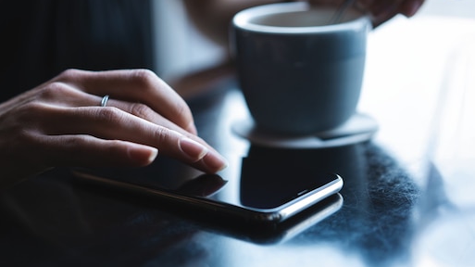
The distance of the point at <11, 169> from the white coffee cup @ <300, 66> is about 19.7 cm.
The point at <11, 169> lies at roughly 60.3 cm from the camera.
Looking at the white saucer @ <316, 141> and the black smartphone @ <222, 188>, the camera sits closer to the black smartphone.
The Euclidean distance from the black smartphone @ <222, 188> to the point at <132, 242> measures 7.1 cm.
